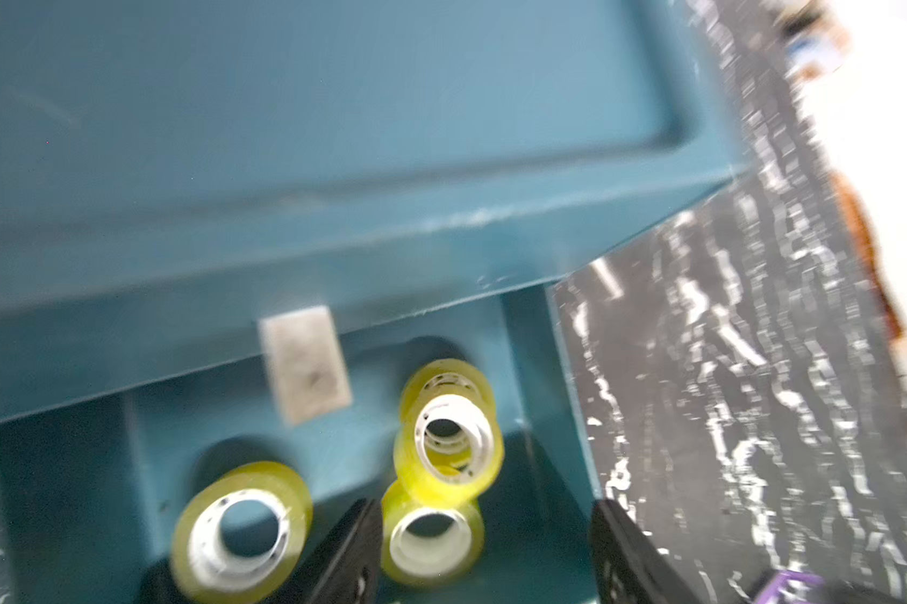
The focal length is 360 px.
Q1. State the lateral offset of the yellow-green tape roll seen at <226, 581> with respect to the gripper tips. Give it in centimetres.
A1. Left 10.6 centimetres.

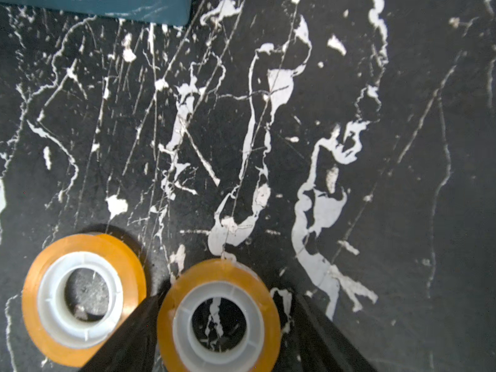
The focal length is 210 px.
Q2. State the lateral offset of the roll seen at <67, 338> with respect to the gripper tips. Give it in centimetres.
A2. Left 7.4 centimetres.

